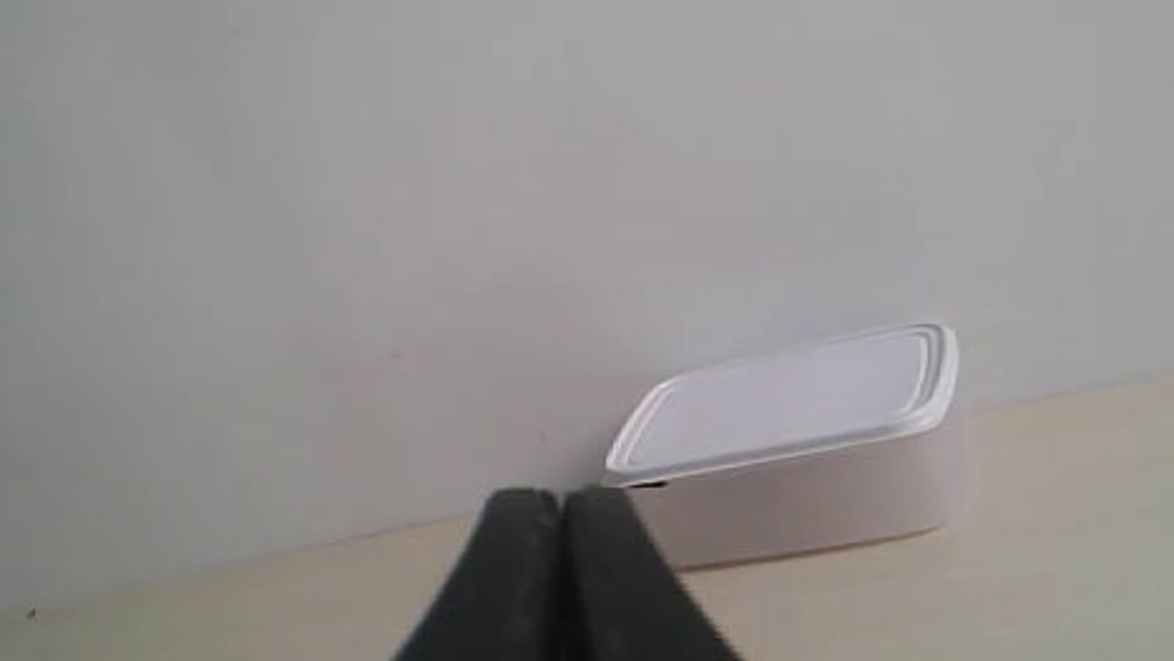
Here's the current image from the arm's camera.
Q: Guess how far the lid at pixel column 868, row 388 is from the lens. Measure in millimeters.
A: Approximately 675 millimeters
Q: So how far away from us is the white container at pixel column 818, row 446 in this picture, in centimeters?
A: Approximately 63.6 centimeters
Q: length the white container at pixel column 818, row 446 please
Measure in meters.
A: Approximately 0.194 meters
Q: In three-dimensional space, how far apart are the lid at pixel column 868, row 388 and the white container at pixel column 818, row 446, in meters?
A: Approximately 0.058 meters
